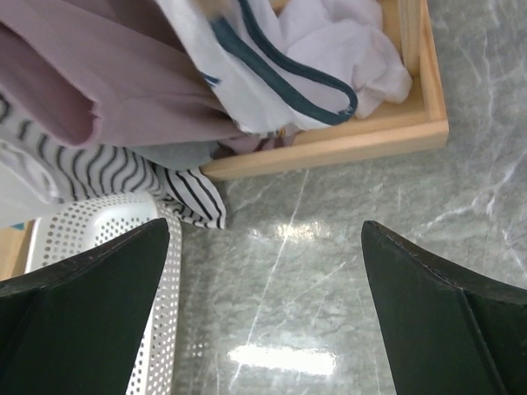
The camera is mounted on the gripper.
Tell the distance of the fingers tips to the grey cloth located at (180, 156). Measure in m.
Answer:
0.289
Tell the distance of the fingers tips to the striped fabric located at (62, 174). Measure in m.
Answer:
0.226
